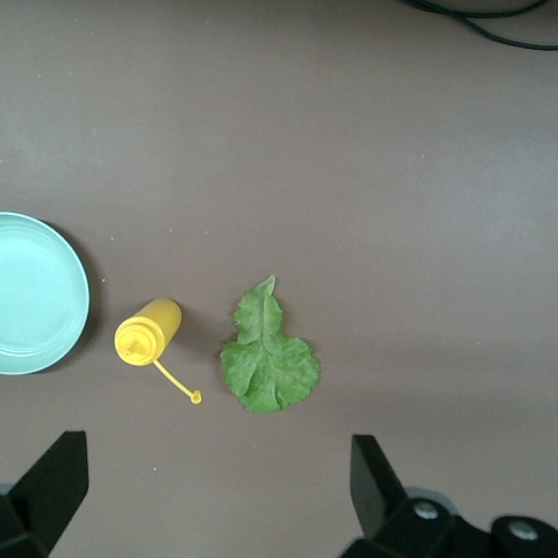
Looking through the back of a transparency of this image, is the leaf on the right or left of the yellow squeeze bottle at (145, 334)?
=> left
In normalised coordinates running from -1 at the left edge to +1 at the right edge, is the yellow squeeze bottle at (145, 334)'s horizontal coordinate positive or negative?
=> negative
